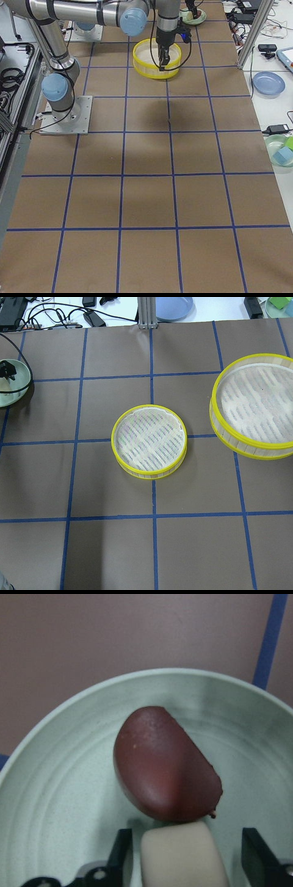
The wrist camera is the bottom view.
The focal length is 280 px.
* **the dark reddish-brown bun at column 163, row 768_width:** 58 mm
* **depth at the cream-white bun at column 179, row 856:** 118 mm
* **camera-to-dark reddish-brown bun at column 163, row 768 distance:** 131 mm
